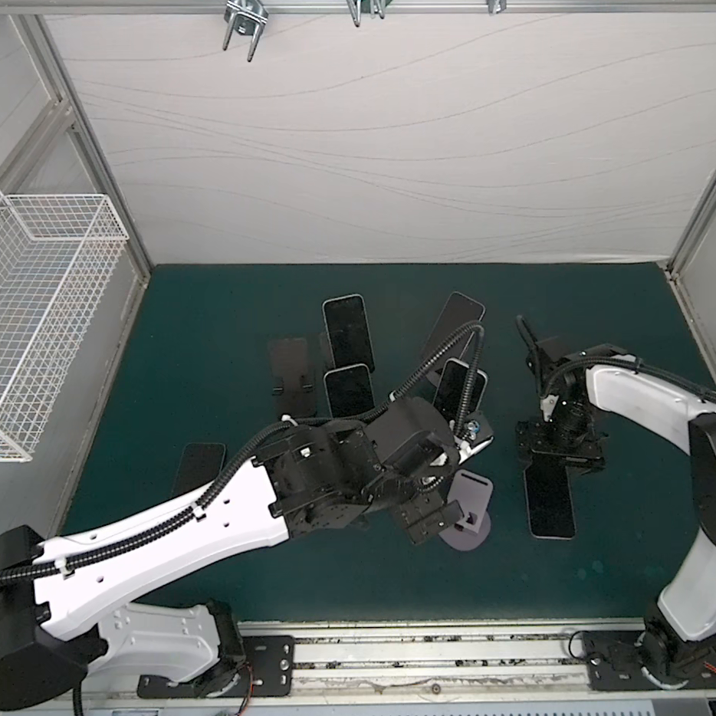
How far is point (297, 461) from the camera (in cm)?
47.7
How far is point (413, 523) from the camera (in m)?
0.608
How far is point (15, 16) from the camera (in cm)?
83.4
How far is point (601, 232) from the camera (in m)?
1.211
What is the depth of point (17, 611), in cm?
44.2
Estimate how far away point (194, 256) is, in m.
1.258
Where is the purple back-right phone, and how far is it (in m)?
(461, 316), 1.003 m
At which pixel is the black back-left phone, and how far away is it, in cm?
(346, 317), 95.9 cm
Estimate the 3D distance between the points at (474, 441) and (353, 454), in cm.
14.5
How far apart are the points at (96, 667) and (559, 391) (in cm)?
56.9
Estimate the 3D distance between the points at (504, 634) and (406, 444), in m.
0.473
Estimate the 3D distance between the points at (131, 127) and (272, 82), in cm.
28.2
